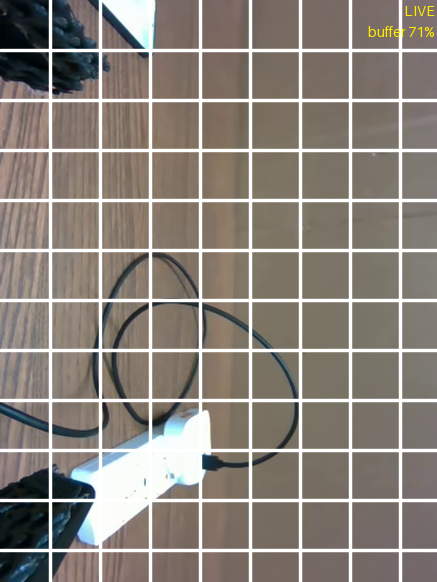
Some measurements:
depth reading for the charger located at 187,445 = 39.5 cm.
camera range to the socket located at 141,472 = 36.5 cm.
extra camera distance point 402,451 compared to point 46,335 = 20.2 cm.
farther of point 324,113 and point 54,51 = Point 324,113.
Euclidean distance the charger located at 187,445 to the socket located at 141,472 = 5.2 cm.
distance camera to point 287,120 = 64.0 cm.
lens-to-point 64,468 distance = 31.8 cm.
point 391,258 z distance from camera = 54.5 cm.
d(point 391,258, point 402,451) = 25.6 cm.
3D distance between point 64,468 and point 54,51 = 32.1 cm.
